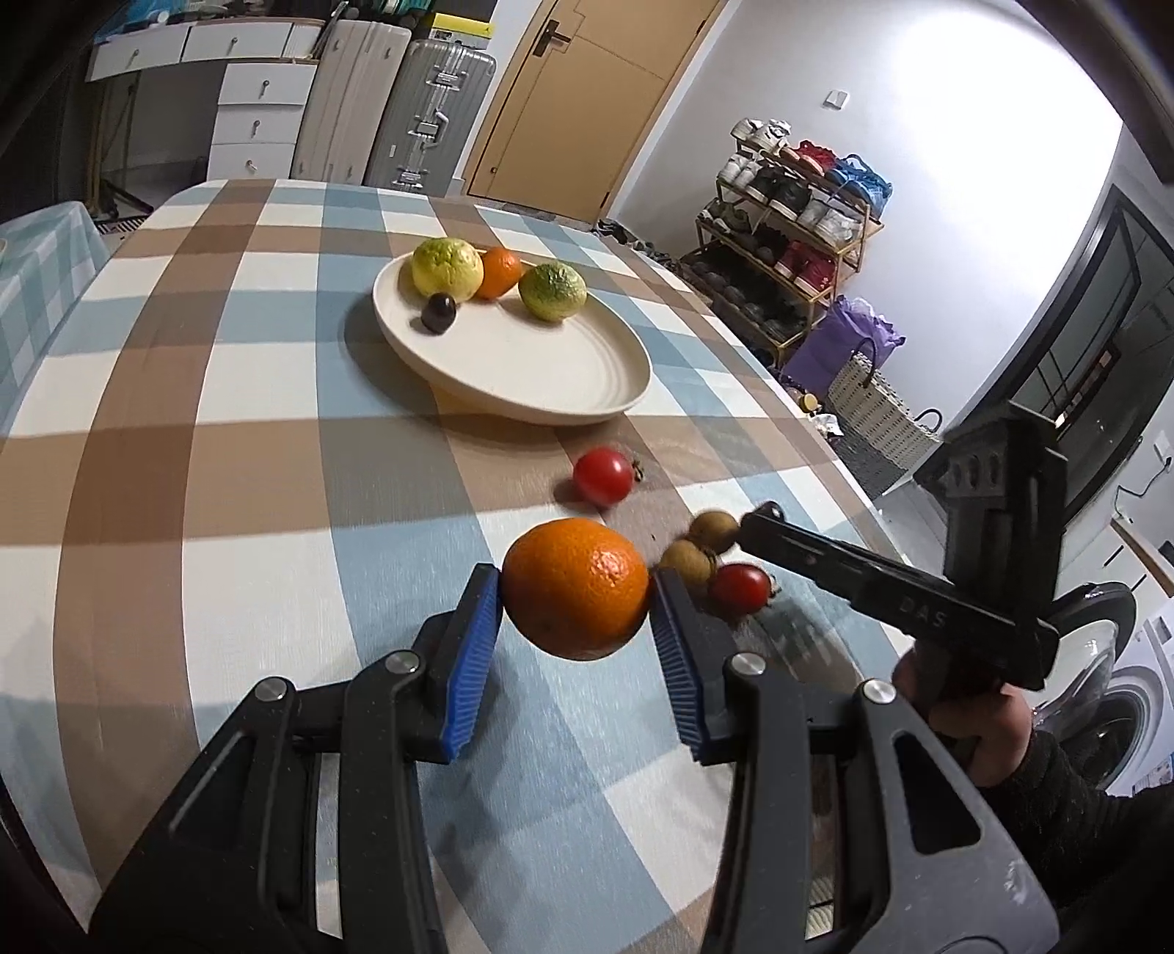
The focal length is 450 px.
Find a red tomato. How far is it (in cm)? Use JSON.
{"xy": [605, 475], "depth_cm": 22.1}
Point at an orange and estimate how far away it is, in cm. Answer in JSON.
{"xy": [572, 577], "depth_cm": 11.3}
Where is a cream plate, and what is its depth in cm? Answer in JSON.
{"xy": [585, 369], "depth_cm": 32.2}
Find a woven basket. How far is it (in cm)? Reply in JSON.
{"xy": [878, 425], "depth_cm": 98.6}
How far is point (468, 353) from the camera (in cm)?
27.7
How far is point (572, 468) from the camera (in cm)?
25.0
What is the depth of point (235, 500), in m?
0.147
